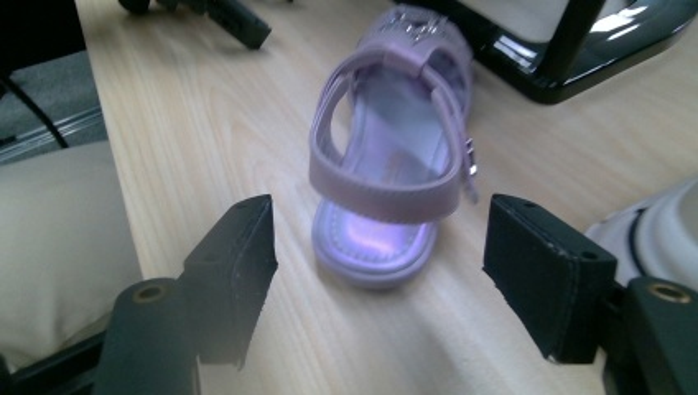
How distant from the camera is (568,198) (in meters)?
0.18

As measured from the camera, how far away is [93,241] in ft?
1.00

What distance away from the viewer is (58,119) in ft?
4.01

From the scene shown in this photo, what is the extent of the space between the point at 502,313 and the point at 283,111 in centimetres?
16.6

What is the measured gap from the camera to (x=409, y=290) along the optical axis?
153 mm

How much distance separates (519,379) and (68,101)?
5.330 ft

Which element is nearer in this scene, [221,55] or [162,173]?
[162,173]

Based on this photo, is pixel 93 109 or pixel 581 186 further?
pixel 93 109

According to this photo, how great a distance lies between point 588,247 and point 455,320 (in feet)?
0.28

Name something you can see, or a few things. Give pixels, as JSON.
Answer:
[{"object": "sandal", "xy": [387, 157]}]

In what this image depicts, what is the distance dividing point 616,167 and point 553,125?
39mm

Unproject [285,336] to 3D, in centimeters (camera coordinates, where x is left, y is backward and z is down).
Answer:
(2.5, -14.4, 5.6)

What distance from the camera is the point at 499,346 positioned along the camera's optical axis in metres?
0.14

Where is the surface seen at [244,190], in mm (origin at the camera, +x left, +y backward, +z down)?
(55, -190, -4)

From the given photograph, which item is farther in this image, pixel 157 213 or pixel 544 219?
pixel 157 213

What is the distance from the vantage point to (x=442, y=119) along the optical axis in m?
0.14

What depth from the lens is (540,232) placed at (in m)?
0.08

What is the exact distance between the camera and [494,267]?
0.10m
